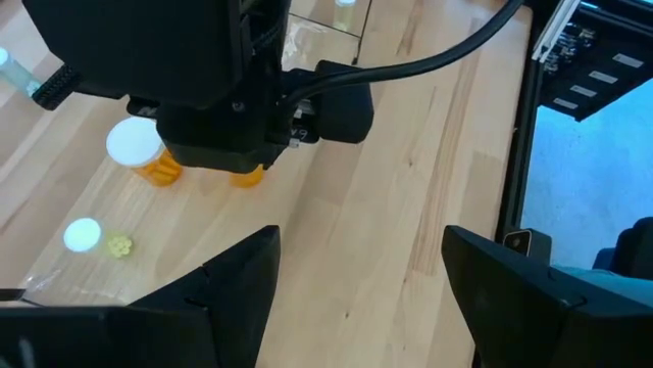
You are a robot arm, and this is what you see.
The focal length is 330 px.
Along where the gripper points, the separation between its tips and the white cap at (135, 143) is 18 cm.
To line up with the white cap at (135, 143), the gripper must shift left.
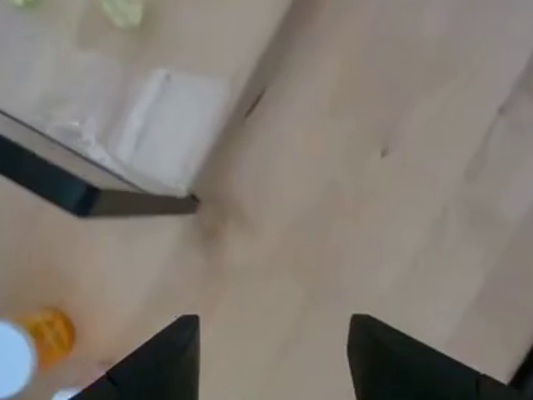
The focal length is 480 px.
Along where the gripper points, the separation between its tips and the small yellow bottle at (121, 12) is 20 cm.
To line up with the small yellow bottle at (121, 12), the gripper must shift left.
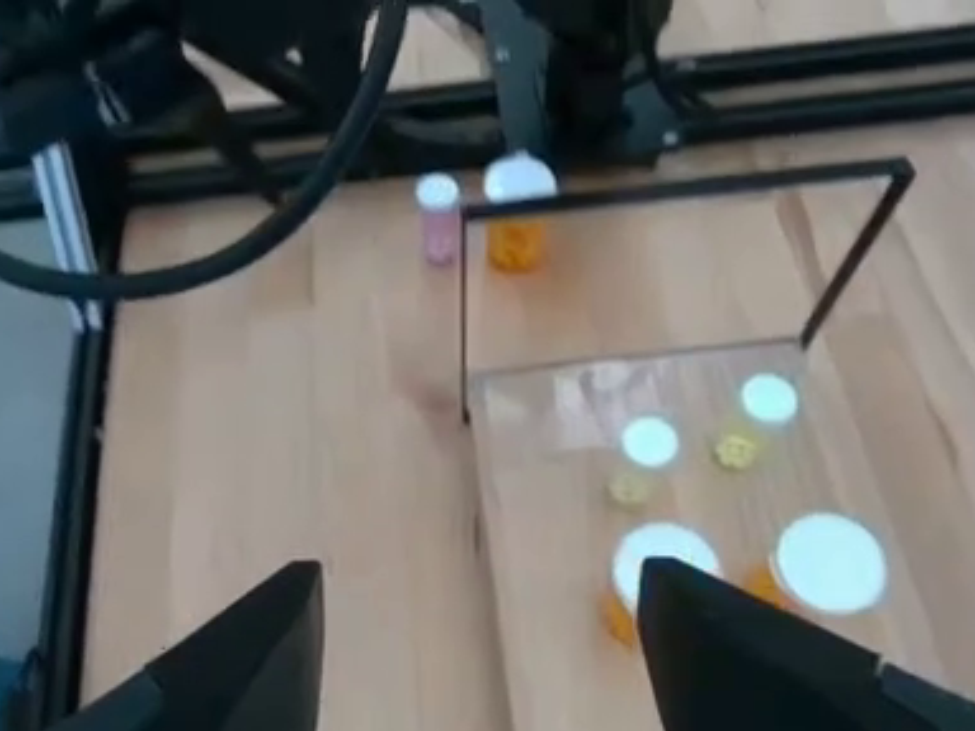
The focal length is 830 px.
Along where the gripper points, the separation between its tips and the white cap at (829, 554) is 22 cm.
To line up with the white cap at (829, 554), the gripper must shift right.
